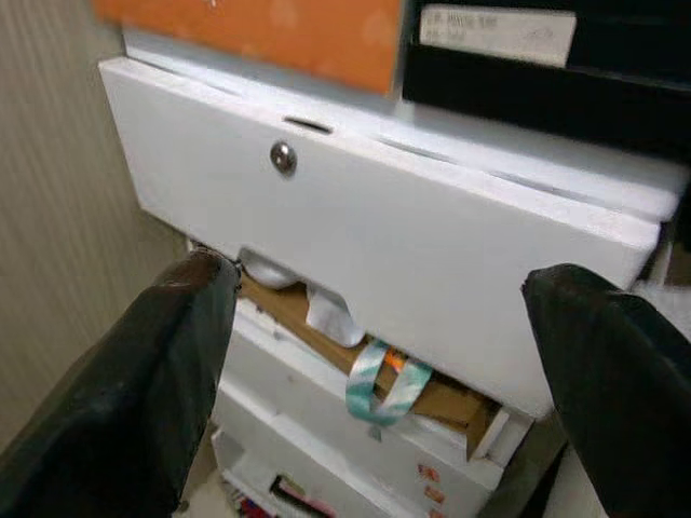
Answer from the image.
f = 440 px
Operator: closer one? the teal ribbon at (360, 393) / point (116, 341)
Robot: Point (116, 341), by the look of it.
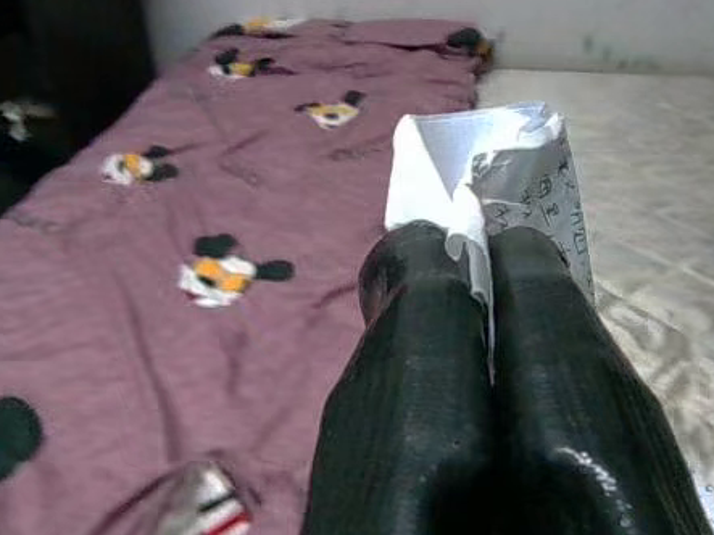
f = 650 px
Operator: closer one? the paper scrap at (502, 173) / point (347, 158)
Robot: The paper scrap at (502, 173), by the look of it.
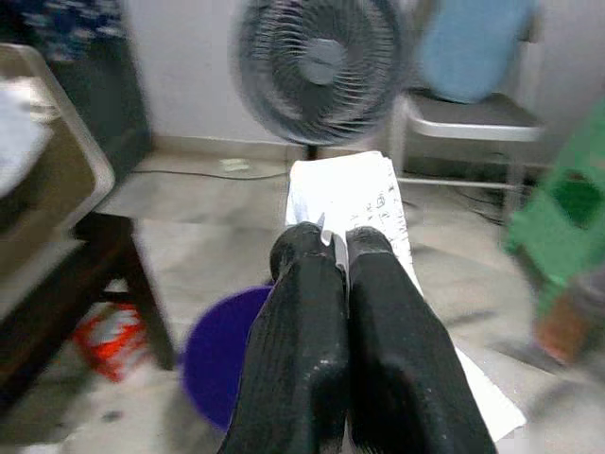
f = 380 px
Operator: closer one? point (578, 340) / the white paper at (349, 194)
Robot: The white paper at (349, 194), by the look of it.
